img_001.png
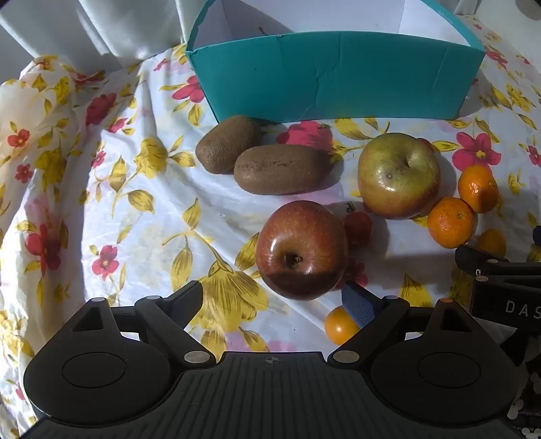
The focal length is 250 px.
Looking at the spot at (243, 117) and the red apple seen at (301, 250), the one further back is the spot at (243, 117).
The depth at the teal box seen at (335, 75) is 19 cm.
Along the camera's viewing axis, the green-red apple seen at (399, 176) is 16 cm out.
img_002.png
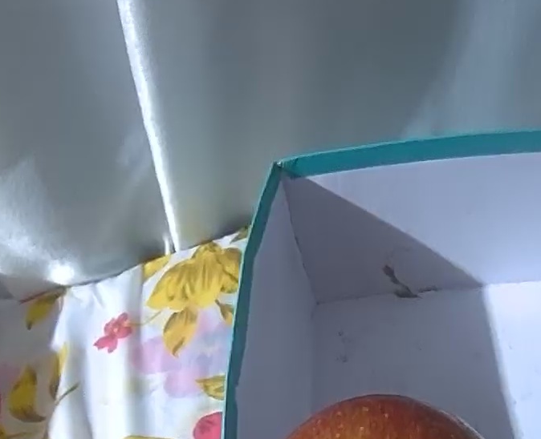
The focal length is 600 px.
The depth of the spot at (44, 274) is 41 cm.
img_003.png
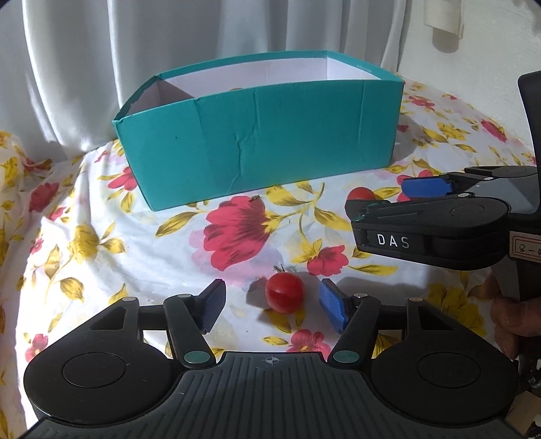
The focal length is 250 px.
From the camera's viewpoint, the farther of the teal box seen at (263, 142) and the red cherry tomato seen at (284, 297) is the teal box.
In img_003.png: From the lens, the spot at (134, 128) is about 18 cm away.
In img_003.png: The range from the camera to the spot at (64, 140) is 34 cm.
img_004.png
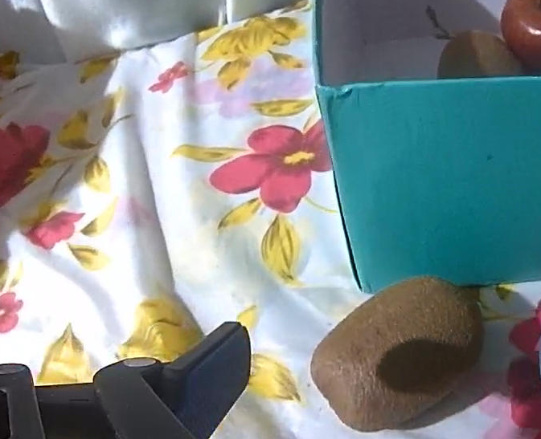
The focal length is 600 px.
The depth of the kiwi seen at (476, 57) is 30 cm.
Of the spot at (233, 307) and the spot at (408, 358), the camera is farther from the spot at (233, 307).
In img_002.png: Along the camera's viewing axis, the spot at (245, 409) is 21 cm out.
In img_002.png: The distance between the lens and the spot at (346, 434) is 11 cm.
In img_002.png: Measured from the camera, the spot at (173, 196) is 39 cm away.
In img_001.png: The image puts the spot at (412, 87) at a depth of 20 cm.
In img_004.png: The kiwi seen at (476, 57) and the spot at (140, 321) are 21 cm apart.
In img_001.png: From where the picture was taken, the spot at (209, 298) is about 20 cm away.
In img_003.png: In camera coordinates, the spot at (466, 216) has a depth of 9 cm.
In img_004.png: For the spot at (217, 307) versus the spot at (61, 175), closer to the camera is the spot at (217, 307).
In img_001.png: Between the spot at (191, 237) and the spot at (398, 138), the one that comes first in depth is the spot at (398, 138).
